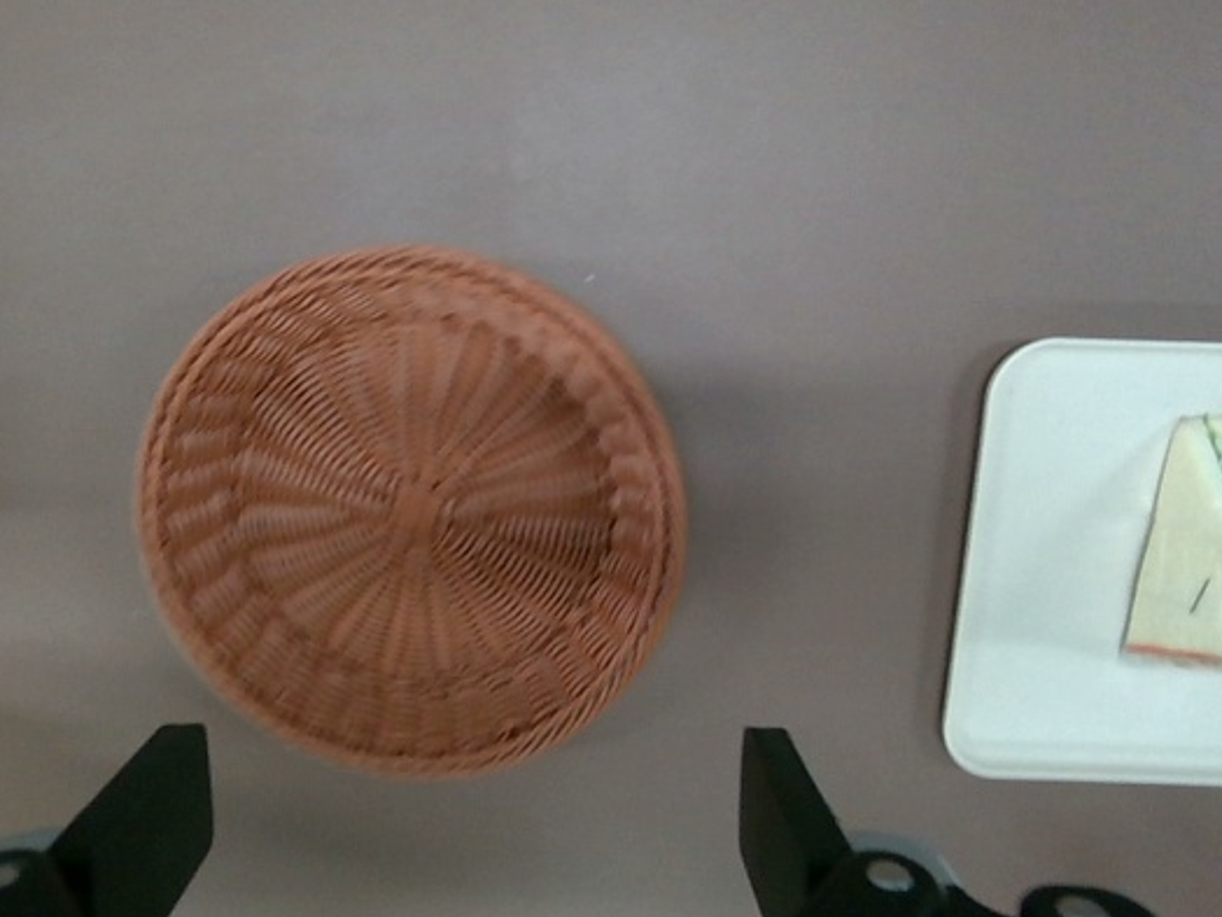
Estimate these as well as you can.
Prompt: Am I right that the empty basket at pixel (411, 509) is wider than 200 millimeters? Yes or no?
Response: Yes.

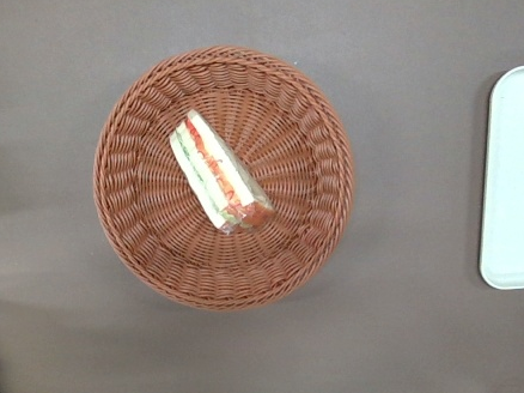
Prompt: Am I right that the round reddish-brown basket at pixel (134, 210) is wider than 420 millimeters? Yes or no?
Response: No.

